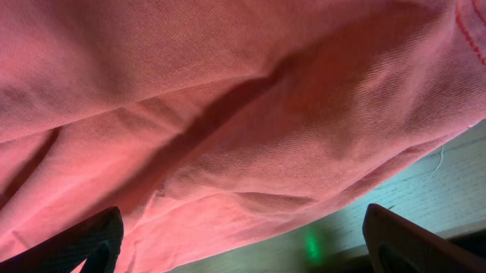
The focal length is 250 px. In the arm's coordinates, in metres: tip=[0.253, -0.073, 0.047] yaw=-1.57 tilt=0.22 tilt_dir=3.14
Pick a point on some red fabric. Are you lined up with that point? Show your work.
Red fabric: at (218, 116)
Going straight down, the gripper lands at: (240, 169)
Error right in the picture ≈ -0.013 m
Error up in the picture ≈ 0.011 m
Picture right, in the arm's axes = (cos(yaw), sin(yaw)) = (cos(-1.57), sin(-1.57)) = (0.001, -1.000)
Picture up, in the arm's axes = (-sin(yaw), cos(yaw)) = (1.000, 0.001)
Move = error right · picture right + error up · picture up = -0.013 · (0.001, -1.000) + 0.011 · (1.000, 0.001) = (0.011, 0.013) m
Goal = tip + move = (0.253, -0.073) + (0.011, 0.013) = (0.264, -0.060) m
Distance to move = √(0.011² + 0.013²) = 0.017 m
Lined up (within 0.02 m)? 0.017 < 0.02, so yes
